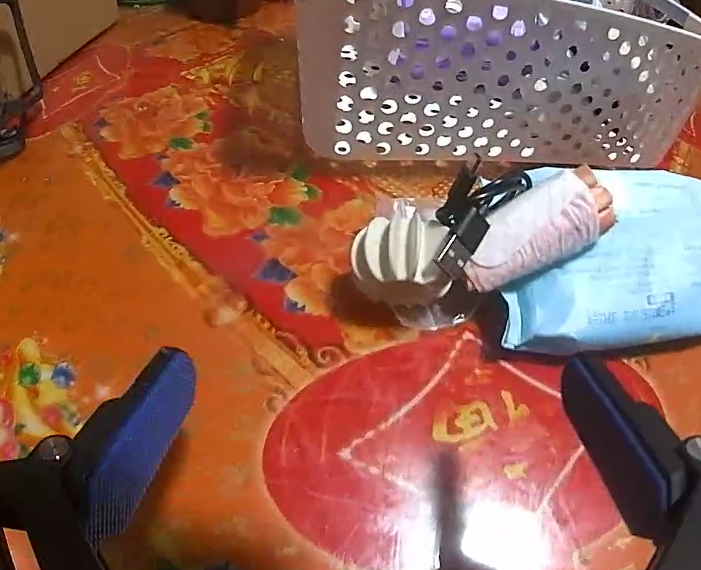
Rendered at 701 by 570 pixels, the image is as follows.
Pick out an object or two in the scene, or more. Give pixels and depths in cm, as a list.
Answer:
- blue pack (630, 272): 17.9 cm
- white basket (484, 89): 21.0 cm

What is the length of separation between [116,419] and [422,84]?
0.20 meters

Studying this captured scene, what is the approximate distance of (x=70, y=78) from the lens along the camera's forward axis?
0.33 m

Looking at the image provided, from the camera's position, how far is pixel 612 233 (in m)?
0.19

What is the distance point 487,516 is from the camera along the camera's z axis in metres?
0.15

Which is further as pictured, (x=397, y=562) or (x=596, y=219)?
(x=596, y=219)

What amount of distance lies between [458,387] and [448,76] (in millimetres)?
148

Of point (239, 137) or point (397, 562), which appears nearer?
point (397, 562)

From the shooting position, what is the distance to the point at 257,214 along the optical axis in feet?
0.79

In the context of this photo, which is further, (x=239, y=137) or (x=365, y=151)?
(x=239, y=137)

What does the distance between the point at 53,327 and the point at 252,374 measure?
0.10m

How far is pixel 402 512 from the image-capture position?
0.15 meters

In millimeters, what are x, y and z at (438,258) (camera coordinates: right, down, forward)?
(33, -10, 169)

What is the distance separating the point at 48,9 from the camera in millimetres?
296

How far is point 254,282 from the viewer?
21.3cm

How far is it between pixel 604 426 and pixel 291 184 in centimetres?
21.5

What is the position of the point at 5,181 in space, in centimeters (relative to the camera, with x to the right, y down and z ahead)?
(-24.7, -6.2, 24.6)

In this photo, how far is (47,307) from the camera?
193mm
